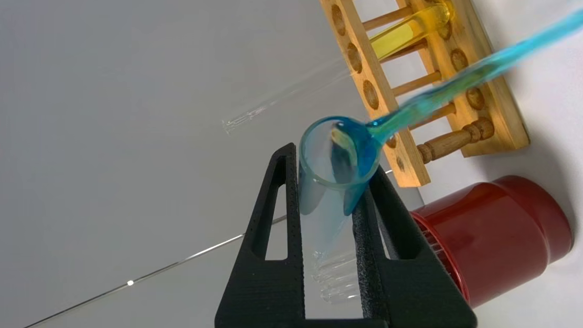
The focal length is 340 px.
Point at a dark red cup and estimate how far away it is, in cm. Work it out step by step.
Location: (495, 226)
Edge pixels: (473, 185), (522, 283)
Size in pixels = sqrt((522 - 473)**2 + (283 - 185)**2) = 110 px
Physical size ~ 7.4 cm
Distance = focal length * physical size / size in pixels = 340 * 7.4 / 110 = 22.9 cm
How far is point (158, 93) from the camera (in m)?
0.434
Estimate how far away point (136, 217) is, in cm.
42.9
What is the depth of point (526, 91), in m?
0.220
